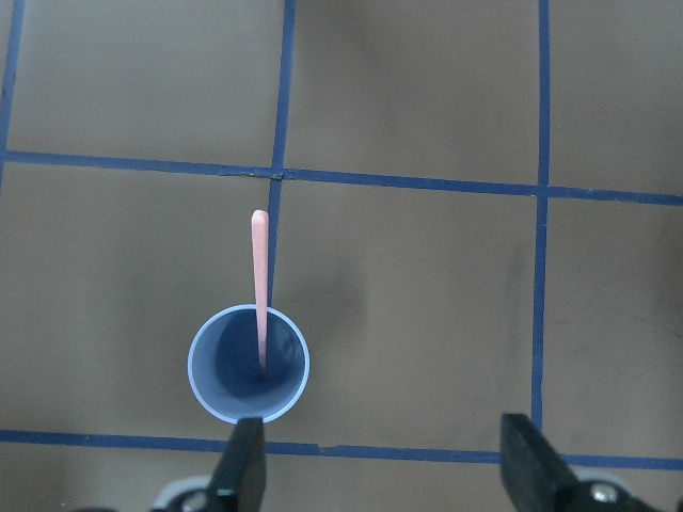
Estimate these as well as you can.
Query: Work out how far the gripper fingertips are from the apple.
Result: I can't see the apple here.
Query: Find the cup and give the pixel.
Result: (248, 368)
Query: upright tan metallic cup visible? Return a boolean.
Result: false
